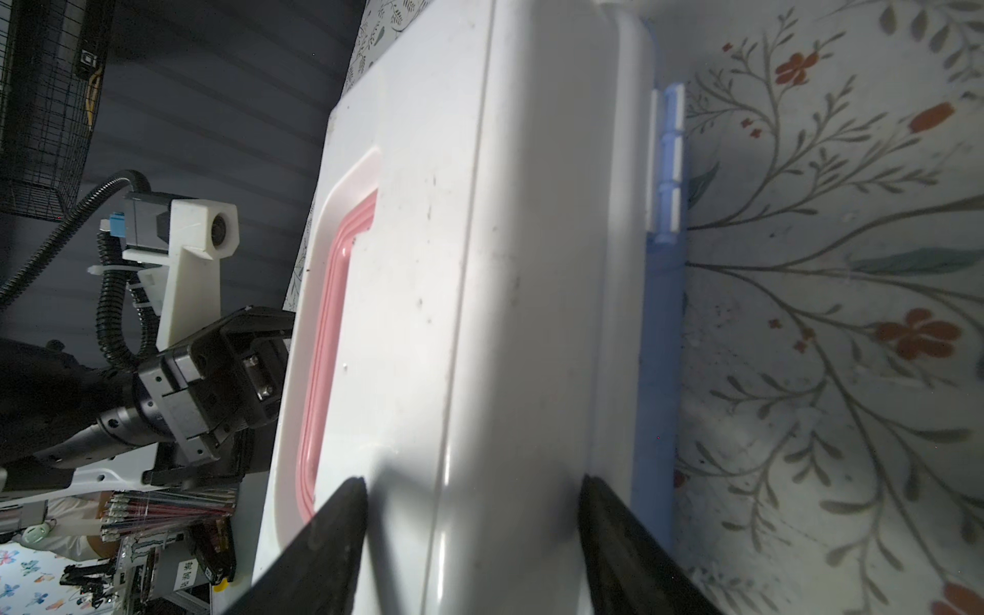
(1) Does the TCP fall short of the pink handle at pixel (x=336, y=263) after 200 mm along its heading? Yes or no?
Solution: no
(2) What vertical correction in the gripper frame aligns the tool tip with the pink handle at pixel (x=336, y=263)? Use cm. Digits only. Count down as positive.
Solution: -3.0
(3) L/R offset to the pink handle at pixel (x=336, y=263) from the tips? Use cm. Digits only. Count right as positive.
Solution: -6.1
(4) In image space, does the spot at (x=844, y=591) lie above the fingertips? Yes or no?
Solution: no
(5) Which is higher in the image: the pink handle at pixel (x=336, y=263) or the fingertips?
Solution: the pink handle at pixel (x=336, y=263)
